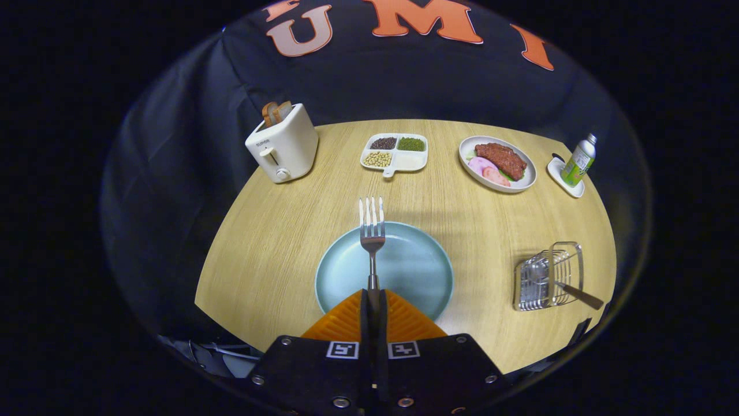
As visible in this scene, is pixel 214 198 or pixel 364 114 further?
pixel 214 198

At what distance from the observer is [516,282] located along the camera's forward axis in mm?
214

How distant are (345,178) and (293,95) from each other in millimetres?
608

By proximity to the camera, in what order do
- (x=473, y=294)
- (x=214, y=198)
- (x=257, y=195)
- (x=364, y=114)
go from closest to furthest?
(x=473, y=294)
(x=257, y=195)
(x=364, y=114)
(x=214, y=198)

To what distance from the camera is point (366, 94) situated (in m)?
0.573

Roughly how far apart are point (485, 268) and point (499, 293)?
2.15 inches

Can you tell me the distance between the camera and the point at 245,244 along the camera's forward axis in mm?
344

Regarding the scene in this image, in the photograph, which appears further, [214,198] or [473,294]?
[214,198]

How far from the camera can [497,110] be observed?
47.6 cm

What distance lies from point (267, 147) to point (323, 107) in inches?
18.66

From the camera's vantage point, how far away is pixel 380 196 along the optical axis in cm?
37.4

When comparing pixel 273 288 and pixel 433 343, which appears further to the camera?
pixel 273 288

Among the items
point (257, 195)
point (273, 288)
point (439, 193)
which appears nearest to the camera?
point (273, 288)

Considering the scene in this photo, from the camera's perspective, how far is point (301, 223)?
0.360m

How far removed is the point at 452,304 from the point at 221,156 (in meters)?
1.099

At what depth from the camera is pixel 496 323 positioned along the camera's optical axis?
19.2cm

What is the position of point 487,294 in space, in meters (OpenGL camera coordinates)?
(0.171, -0.136, -0.225)

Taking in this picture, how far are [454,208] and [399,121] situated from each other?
1.396ft

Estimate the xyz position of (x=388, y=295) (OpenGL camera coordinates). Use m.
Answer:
(0.010, -0.066, -0.126)

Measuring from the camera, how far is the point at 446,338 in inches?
2.54

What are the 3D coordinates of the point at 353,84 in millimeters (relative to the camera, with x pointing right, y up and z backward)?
(-79, 560, -534)

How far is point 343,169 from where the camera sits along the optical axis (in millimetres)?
446

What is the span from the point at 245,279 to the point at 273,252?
0.302 feet
